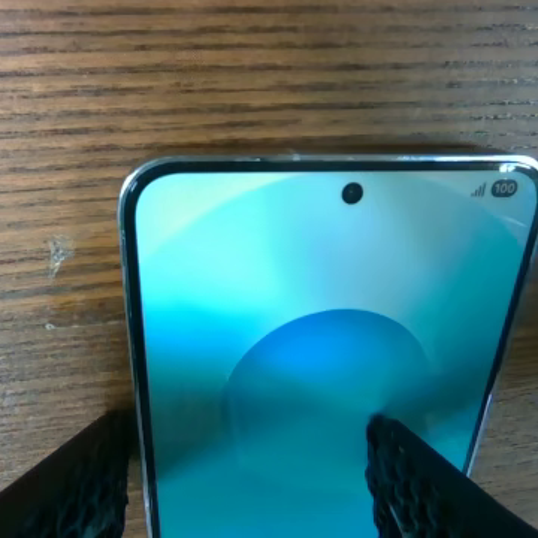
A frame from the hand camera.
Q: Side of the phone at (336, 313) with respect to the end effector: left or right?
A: My answer: right.
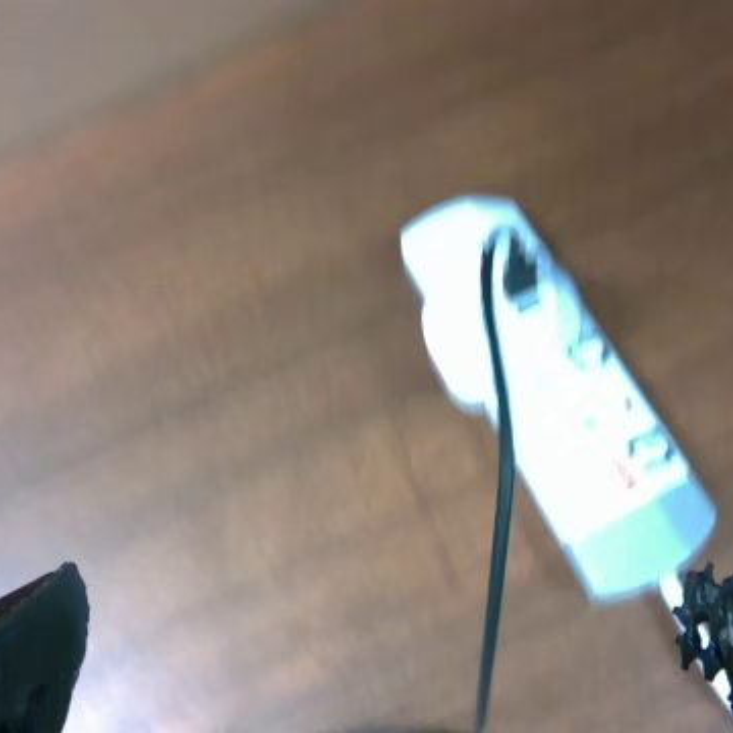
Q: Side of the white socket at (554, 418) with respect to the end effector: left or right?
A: My answer: right.
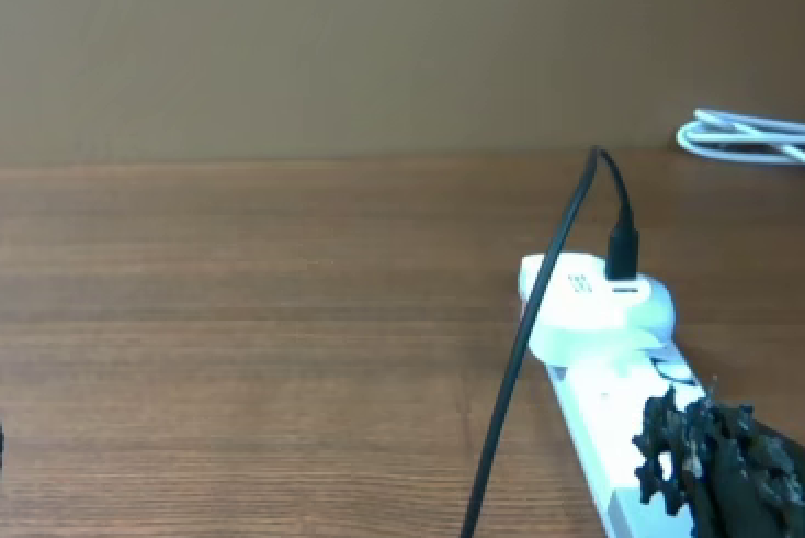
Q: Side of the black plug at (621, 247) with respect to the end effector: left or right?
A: My answer: right.
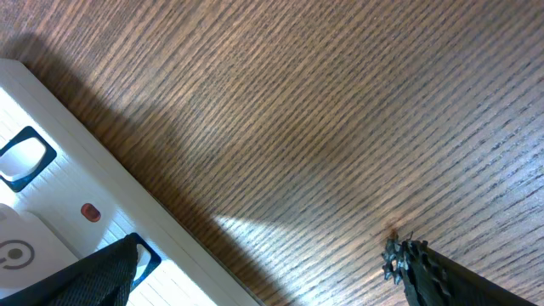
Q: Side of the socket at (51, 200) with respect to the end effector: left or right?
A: My answer: left.
